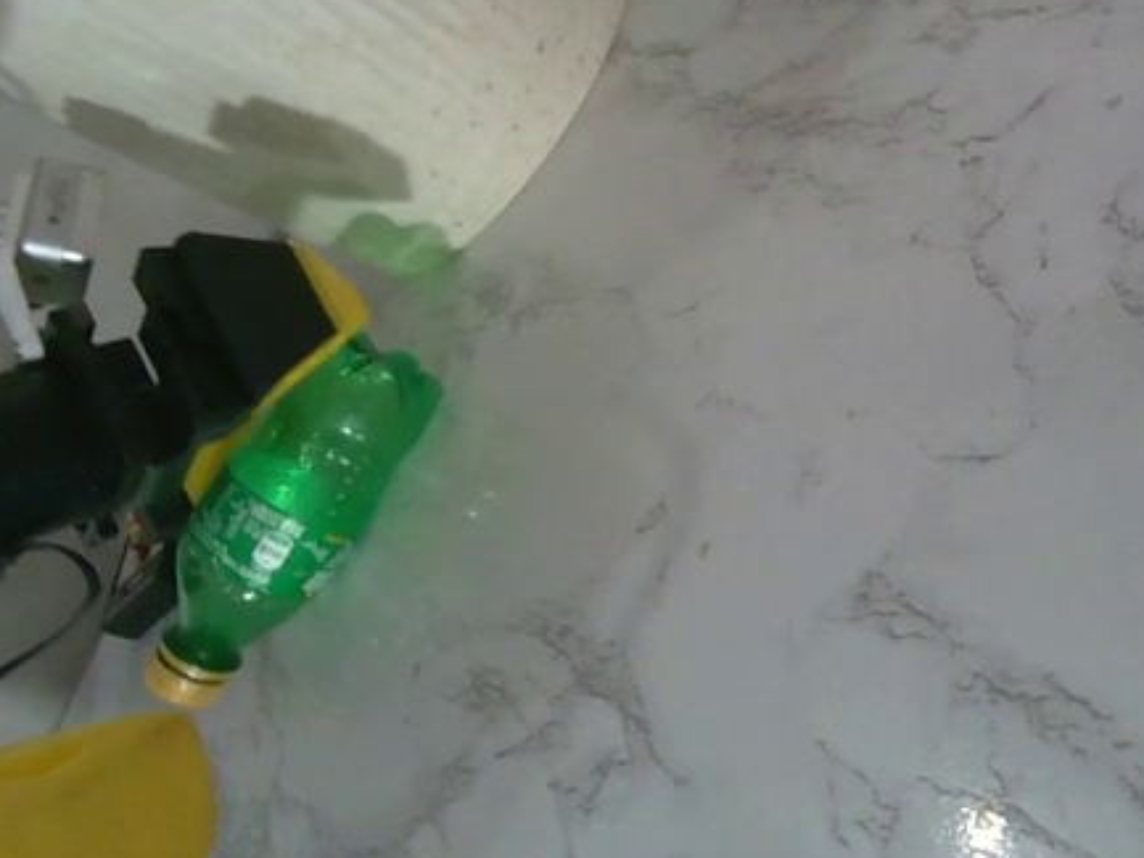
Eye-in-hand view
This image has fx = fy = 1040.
grip width for the green bottle (millimetres) ... 59
the green bottle depth estimate (millimetres) ... 407
the green bottle major axis length (millimetres) ... 163
